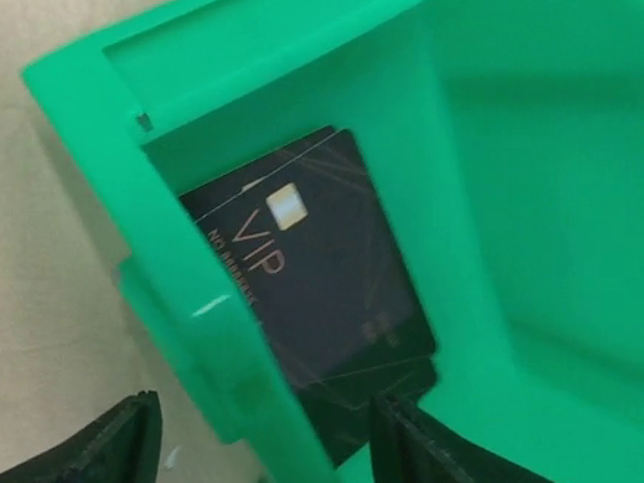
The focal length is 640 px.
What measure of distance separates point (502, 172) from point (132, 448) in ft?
0.451

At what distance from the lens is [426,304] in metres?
0.220

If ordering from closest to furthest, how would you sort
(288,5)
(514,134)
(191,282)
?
1. (191,282)
2. (288,5)
3. (514,134)

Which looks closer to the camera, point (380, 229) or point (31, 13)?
point (31, 13)

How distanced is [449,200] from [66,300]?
123 mm

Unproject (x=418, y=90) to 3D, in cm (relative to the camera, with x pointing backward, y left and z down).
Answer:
(-19.2, -2.8, -4.5)

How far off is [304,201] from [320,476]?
85 mm

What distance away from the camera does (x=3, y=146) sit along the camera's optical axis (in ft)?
0.455

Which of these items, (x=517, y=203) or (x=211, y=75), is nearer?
(x=211, y=75)

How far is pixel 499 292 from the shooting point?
0.735 feet

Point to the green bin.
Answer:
(578, 195)

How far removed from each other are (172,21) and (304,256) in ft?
0.257

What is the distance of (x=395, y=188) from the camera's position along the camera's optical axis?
203 millimetres

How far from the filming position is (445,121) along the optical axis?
19.8 cm

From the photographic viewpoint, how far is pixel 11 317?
5.73 inches

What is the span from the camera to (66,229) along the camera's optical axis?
0.494 ft

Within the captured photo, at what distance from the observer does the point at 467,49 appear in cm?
17.7

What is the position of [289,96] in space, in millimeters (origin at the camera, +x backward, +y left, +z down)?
(-173, 9, -39)
